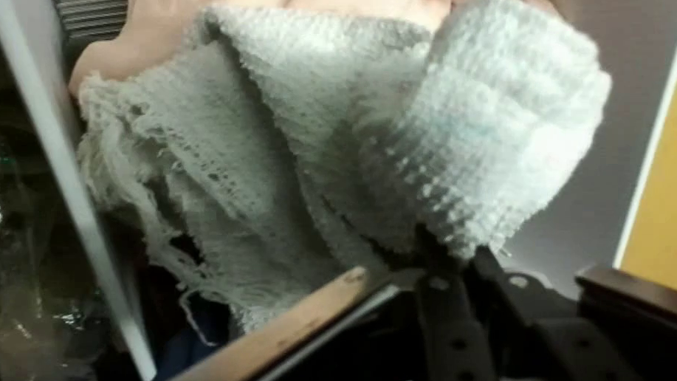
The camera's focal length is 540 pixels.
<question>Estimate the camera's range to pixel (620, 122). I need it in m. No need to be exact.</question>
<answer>0.30 m</answer>
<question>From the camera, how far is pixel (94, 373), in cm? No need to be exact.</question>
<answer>22 cm</answer>
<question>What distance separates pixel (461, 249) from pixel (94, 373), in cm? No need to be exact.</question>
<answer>17 cm</answer>
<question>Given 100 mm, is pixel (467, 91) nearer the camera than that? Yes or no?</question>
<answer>No</answer>
